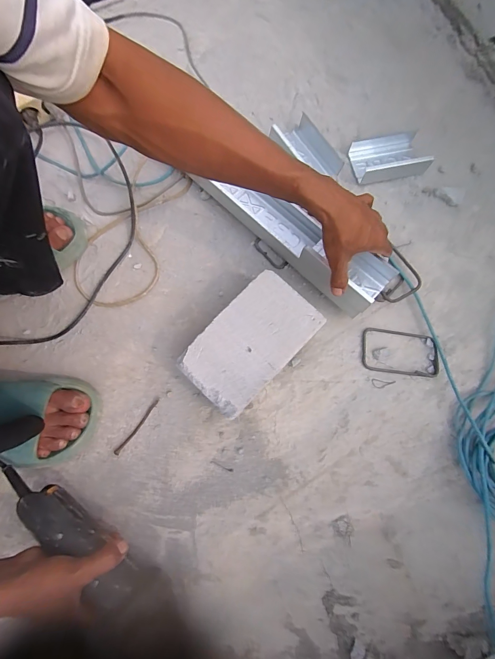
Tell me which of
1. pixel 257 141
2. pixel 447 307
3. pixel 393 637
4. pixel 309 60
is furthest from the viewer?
pixel 309 60

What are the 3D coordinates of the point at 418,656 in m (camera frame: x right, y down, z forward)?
(0.223, 0.427, 0.413)

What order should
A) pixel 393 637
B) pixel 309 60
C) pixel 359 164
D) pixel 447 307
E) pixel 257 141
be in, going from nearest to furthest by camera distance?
pixel 257 141
pixel 393 637
pixel 447 307
pixel 359 164
pixel 309 60

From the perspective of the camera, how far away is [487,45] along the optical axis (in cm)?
64.3

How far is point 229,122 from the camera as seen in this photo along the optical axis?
30.0cm

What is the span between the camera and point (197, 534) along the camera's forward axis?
44.7 cm

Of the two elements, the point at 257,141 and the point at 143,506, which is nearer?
the point at 257,141

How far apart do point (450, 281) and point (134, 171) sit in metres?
0.605

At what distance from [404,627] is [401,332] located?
412 mm

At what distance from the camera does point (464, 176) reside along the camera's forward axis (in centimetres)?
60.0

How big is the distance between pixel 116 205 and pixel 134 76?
0.364 m

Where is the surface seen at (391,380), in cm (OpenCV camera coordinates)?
(23.2, 8.2, 50.9)

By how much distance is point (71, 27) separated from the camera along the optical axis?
0.713ft

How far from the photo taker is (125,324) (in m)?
0.525

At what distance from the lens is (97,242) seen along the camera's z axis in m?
0.560

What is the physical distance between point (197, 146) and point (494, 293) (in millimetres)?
547

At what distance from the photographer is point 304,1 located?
74.2cm

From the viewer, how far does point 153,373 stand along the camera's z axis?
50.6 centimetres

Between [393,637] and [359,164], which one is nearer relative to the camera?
[393,637]

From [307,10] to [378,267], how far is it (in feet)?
2.234

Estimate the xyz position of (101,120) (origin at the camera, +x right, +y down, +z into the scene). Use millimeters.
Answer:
(-130, -186, 282)

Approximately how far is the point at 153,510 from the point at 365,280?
0.468 meters

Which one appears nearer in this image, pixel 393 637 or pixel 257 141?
pixel 257 141
